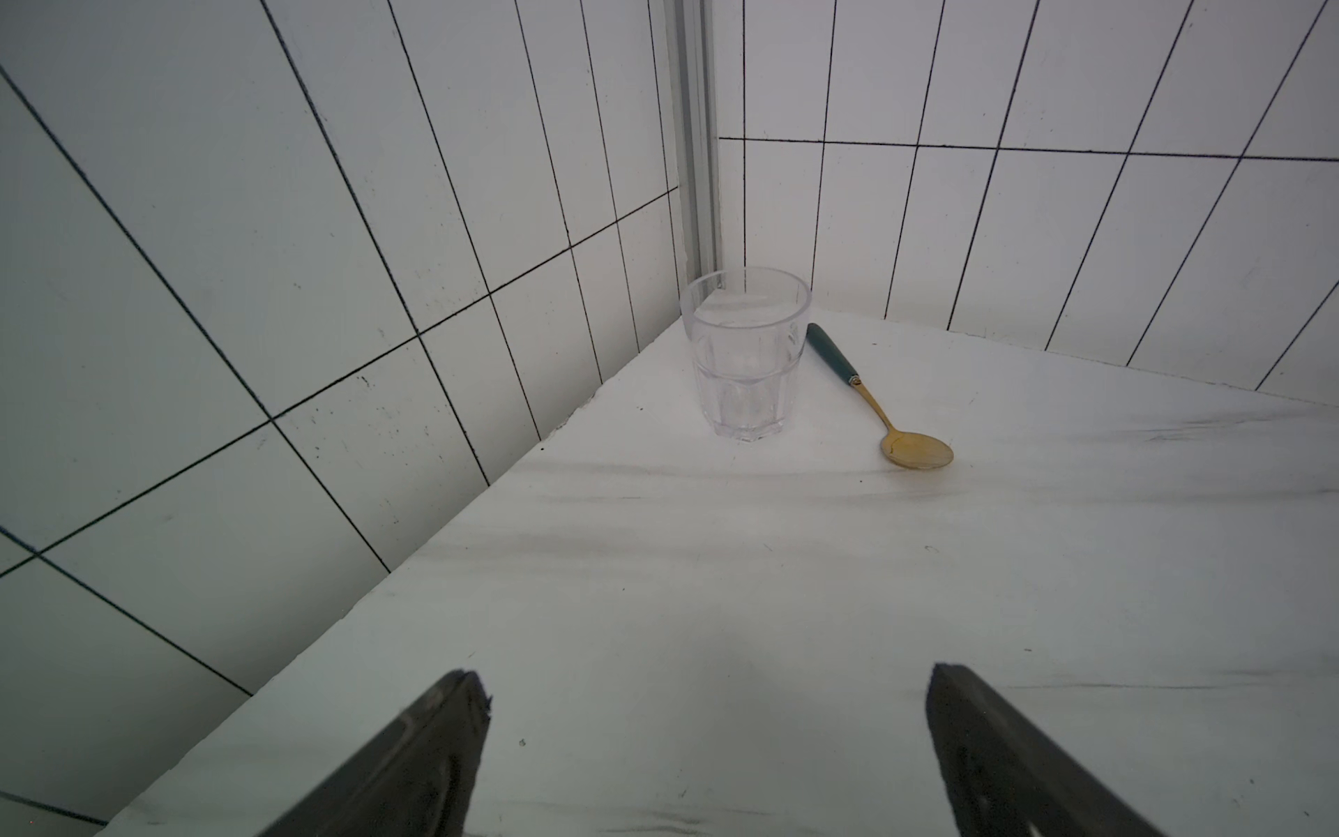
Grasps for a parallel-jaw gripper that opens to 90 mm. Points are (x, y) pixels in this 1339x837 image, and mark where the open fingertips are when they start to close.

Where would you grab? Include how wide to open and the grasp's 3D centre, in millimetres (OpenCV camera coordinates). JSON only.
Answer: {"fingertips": [[678, 335], [811, 332]], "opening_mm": 90, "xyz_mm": [38, -55, 321]}

